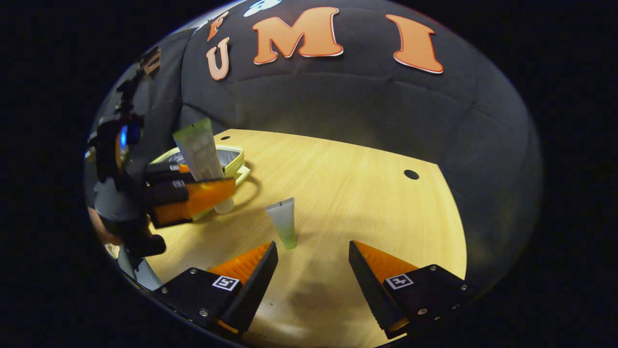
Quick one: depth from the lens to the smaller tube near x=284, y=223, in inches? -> ~7.6 in
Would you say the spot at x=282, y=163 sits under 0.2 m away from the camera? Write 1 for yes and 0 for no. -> 0
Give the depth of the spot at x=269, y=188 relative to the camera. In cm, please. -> ~37.8 cm
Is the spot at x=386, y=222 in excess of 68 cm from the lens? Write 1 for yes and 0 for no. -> 0
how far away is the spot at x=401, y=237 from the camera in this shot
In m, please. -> ~0.250 m
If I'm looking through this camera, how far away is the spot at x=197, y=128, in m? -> ~0.164 m
